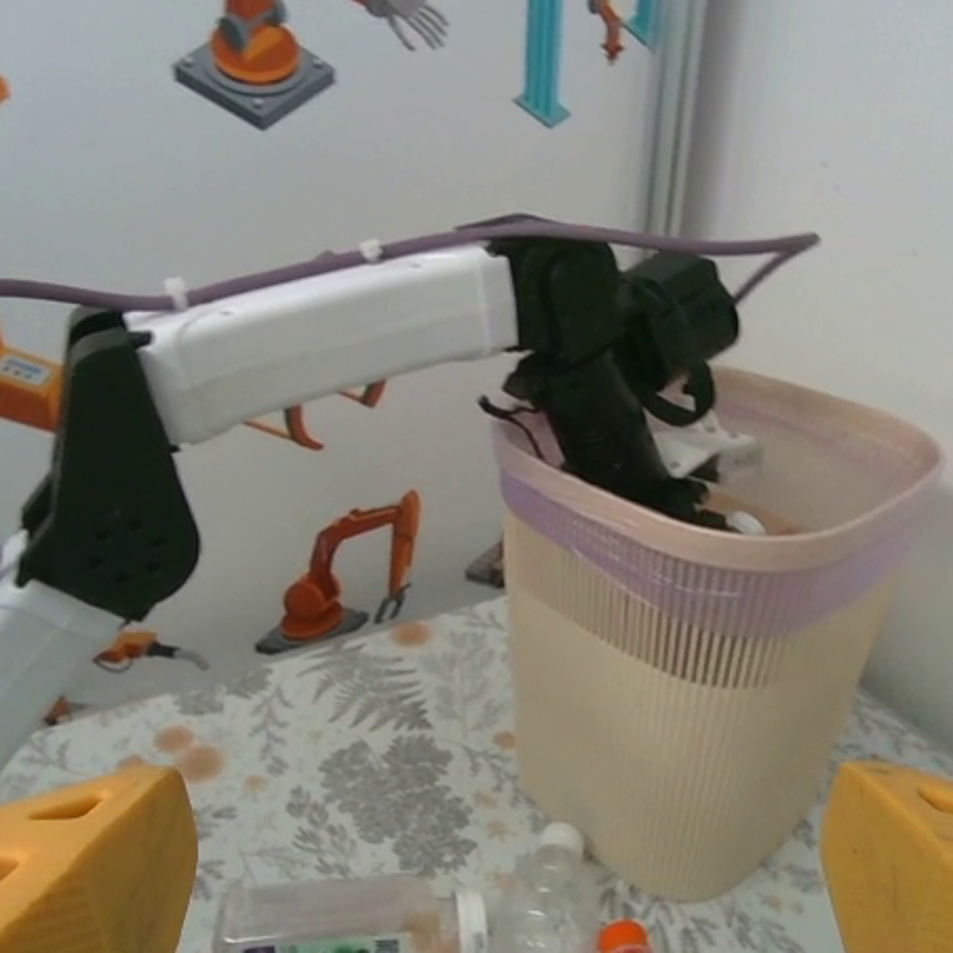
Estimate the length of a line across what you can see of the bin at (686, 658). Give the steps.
Real size ≈ 24.0 cm
Edge pixels: (505, 553), (854, 686)
Apparent size = √((854 - 505)² + (686 - 553)²) = 373 px
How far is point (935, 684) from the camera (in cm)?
75.7
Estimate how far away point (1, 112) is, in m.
0.582
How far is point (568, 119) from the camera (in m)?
0.796
